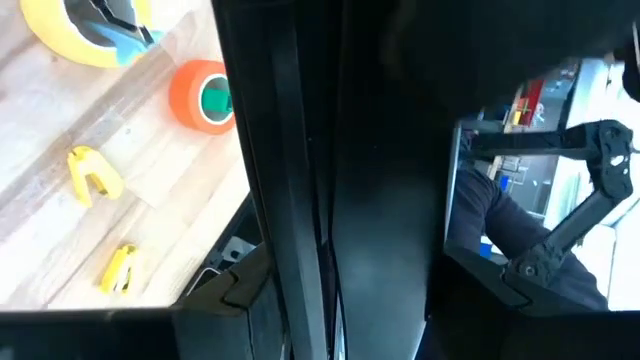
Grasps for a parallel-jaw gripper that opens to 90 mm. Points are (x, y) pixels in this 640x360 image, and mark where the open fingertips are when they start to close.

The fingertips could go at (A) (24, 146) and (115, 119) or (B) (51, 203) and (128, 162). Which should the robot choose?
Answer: B

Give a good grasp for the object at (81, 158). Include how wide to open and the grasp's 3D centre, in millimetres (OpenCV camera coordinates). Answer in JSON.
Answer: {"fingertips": [[54, 187], [122, 161]], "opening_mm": 46, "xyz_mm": [-162, -7, 225]}

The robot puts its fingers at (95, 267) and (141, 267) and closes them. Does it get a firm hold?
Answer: Yes

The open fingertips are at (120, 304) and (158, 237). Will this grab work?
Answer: No

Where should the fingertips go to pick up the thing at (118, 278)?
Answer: [[104, 304], [134, 230]]

